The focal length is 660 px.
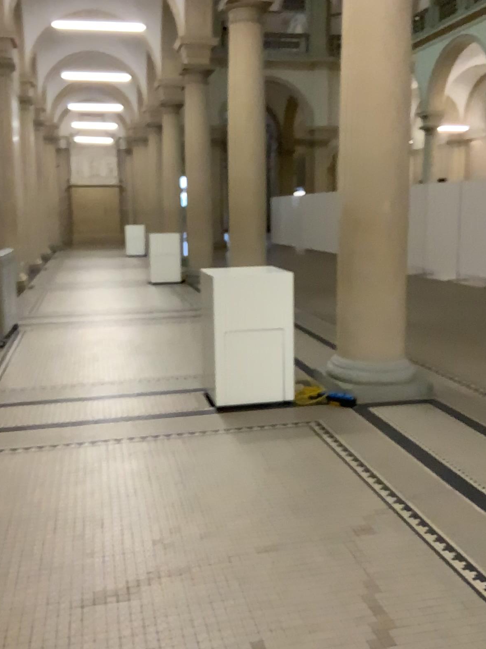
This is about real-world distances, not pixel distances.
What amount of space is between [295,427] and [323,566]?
5.62 feet

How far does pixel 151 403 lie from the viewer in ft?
16.2

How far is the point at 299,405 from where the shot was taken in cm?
490

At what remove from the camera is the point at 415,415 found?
462 cm

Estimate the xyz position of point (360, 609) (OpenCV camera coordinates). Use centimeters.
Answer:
(43, 104, 247)

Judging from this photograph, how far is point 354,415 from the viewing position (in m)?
4.67

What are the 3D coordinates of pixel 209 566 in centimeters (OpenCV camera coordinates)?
(-14, 100, 278)

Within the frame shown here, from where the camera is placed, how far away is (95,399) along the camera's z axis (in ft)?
16.2

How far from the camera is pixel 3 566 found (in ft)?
9.16

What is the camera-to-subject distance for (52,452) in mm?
4059

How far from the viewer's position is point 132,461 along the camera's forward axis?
12.8 ft

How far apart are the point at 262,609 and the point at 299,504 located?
896 mm

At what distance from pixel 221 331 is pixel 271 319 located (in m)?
0.38

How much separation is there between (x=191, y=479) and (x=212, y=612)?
120cm

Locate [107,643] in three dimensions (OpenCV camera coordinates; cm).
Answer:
(-46, 109, 231)

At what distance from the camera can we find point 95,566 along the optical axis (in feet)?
9.13
